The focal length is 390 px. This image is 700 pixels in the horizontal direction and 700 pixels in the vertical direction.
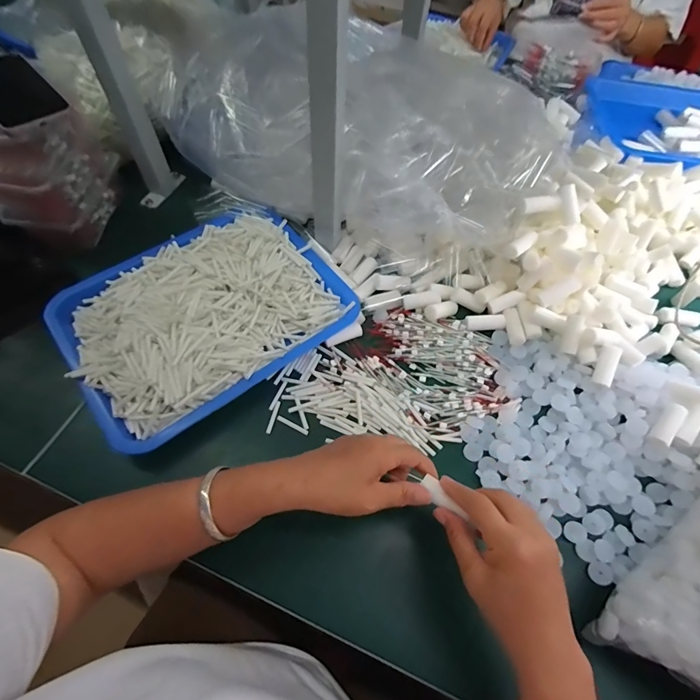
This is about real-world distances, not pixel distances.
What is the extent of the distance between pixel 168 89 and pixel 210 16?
12.7 centimetres

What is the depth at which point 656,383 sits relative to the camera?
462 millimetres

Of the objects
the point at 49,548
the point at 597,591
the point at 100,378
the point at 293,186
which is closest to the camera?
the point at 49,548

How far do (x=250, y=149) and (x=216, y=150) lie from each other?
0.301ft

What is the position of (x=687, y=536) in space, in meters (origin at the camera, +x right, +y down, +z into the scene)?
(0.300, 0.166, 0.346)

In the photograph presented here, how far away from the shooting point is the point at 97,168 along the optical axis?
55.4 cm

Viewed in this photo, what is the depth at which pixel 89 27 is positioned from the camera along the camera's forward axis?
0.429 metres

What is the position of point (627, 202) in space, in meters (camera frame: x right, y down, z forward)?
(0.410, -0.218, 0.575)

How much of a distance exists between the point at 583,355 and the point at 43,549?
0.578 metres

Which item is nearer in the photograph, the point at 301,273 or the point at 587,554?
the point at 587,554

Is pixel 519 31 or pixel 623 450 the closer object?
pixel 623 450

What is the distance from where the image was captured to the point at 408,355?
50.0 cm

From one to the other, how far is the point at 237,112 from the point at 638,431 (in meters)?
0.618

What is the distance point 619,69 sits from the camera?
0.895 m

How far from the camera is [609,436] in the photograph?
0.447 meters

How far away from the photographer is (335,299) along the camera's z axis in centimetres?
52.9

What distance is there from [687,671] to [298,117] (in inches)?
25.49

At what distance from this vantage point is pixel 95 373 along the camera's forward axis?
431mm

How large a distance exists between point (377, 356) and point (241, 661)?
0.331m

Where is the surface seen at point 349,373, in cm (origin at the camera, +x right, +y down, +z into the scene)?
(0.0, 2.8, 48.1)

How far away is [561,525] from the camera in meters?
0.406

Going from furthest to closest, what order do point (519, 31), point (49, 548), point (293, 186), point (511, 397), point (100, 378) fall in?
point (519, 31)
point (293, 186)
point (511, 397)
point (100, 378)
point (49, 548)

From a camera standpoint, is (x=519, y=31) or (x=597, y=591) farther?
(x=519, y=31)
